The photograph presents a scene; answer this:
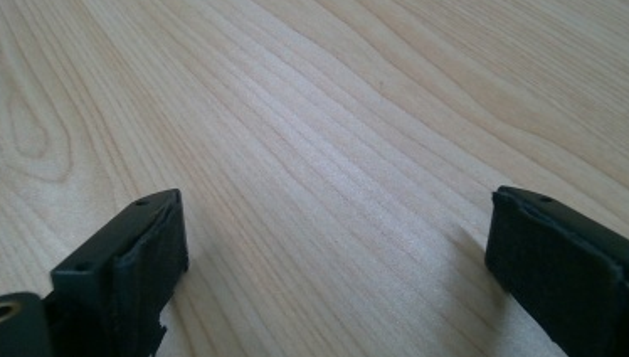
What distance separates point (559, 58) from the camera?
14.3 cm

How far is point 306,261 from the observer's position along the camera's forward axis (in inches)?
3.99

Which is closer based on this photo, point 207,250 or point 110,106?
point 207,250

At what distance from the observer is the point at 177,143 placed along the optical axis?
0.388ft

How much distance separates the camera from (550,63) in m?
0.142

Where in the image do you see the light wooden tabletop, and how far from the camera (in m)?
(327, 105), 0.128 m

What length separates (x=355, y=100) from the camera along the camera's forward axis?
0.130 metres

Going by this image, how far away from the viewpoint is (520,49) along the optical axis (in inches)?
5.71

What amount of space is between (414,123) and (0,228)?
0.432ft

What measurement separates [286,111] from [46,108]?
0.084 m

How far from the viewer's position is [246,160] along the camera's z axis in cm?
11.6

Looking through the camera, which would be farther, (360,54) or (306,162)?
(360,54)

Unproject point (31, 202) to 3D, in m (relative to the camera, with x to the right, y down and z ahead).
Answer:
(-0.085, 0.007, 0.106)

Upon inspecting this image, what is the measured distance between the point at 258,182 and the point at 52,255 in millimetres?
61

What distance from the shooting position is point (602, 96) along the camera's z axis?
0.441ft

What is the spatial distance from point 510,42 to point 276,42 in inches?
3.64

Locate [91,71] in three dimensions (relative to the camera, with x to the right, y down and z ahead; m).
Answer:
(-0.083, -0.040, 0.132)

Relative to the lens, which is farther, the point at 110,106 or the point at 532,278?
the point at 110,106
